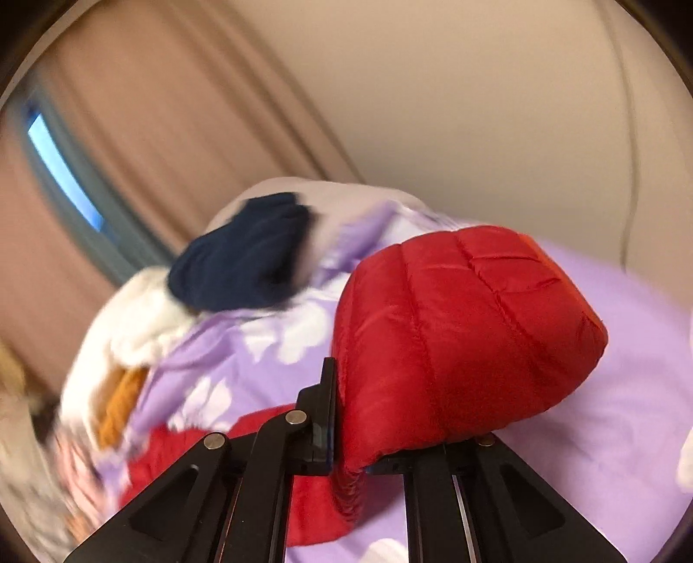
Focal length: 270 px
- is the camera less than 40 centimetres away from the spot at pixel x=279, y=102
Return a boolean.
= False
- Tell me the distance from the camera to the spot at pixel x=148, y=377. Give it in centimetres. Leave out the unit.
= 49.0
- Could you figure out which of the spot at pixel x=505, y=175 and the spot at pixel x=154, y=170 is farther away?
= spot at pixel x=154, y=170
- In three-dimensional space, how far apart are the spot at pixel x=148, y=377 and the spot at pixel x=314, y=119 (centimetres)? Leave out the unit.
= 128.4
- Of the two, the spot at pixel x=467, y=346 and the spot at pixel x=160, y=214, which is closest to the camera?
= spot at pixel x=467, y=346
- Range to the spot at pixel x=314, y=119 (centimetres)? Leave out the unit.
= 111.7
